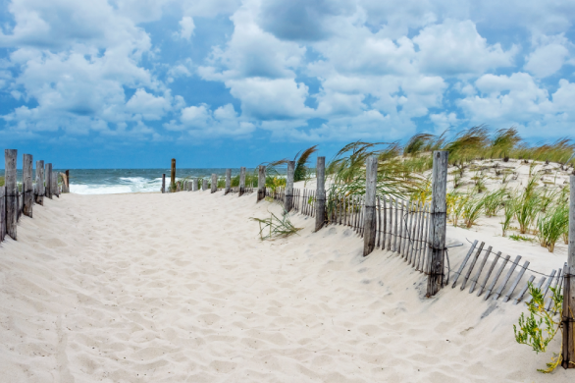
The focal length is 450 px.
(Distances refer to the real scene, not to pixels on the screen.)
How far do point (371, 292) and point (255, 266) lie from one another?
204 cm

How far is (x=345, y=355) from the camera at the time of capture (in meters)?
3.97

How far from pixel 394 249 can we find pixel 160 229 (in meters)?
5.28

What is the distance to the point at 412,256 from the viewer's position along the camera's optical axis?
552 centimetres

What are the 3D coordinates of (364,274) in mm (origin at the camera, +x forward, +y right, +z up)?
(5933, 1029, -1097)

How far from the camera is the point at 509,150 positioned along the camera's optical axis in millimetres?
12288

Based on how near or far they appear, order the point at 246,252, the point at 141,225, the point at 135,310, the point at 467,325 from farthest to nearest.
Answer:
1. the point at 141,225
2. the point at 246,252
3. the point at 135,310
4. the point at 467,325

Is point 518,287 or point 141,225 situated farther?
point 141,225

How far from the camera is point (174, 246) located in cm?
791

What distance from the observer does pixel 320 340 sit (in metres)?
4.28

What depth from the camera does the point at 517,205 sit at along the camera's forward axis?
6.84 metres

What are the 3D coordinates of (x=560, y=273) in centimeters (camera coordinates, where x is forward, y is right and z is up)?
(382, 241, -72)

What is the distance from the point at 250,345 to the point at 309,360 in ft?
2.03

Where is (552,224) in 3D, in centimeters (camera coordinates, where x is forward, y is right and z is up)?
(541, 333, -42)

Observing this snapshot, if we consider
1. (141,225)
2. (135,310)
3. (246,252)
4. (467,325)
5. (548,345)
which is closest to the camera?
(548,345)

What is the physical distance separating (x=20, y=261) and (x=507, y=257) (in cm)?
579

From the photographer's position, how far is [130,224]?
10008 millimetres

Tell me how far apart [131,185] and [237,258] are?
3424 centimetres

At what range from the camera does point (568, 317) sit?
3301 millimetres

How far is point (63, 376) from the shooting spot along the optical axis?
138 inches

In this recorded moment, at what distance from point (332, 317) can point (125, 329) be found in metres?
2.08

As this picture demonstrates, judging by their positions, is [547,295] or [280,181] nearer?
[547,295]

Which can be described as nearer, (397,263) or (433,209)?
(433,209)
